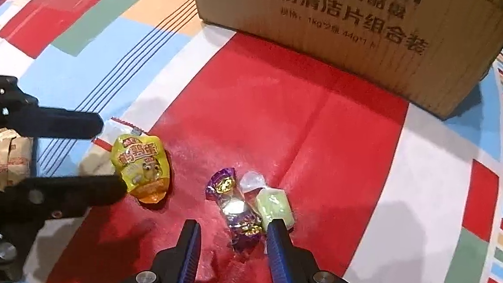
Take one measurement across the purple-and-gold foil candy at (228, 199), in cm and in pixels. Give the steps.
Real span ≈ 4.9 cm
Edges: (215, 173), (253, 246)
Span in pixels = √((253 - 215)² + (246 - 173)²) = 82 px
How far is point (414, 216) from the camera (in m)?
0.144
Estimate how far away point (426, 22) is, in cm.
11.5
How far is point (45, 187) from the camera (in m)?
0.093
